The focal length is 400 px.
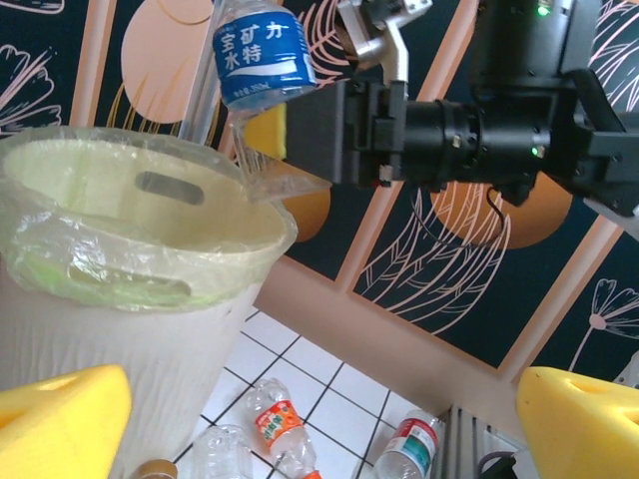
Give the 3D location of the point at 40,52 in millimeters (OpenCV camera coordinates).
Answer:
(-368, -251, 519)

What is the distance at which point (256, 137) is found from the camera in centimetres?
25.1

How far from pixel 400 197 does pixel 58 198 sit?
1.775 ft

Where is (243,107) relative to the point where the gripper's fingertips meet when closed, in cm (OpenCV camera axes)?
(-5.1, -12.3, 16.7)

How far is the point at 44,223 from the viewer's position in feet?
0.859

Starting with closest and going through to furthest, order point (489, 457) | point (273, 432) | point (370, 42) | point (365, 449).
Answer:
point (370, 42), point (273, 432), point (365, 449), point (489, 457)

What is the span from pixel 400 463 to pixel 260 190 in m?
0.429

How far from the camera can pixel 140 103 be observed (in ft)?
2.312

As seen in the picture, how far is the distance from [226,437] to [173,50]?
2.152 ft

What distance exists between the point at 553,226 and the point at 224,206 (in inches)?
21.20

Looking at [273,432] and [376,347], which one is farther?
[376,347]

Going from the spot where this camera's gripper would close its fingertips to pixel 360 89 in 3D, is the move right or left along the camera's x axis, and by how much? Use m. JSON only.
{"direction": "right", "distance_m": 0.024}

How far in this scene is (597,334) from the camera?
66.8cm

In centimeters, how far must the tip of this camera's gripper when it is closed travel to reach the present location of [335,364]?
68.7

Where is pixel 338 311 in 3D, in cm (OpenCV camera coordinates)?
(4.5, 14.7, 82.8)

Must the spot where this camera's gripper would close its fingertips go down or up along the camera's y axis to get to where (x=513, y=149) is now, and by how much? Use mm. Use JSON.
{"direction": "up", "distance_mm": 95}

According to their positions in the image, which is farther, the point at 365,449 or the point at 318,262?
the point at 318,262

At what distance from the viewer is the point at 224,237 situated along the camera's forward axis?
518 mm

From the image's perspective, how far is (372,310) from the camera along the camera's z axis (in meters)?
0.803

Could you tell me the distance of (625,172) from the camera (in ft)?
0.820

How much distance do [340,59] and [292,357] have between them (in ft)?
1.814

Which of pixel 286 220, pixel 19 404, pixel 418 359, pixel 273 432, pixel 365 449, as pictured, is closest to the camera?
pixel 19 404

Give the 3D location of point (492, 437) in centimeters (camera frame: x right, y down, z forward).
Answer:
(32.8, 36.6, 73.2)

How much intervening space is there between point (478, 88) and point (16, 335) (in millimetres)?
416

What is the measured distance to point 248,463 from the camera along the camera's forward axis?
0.493 metres

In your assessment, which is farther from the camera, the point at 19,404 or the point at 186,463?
the point at 186,463

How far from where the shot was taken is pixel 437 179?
27.1 centimetres
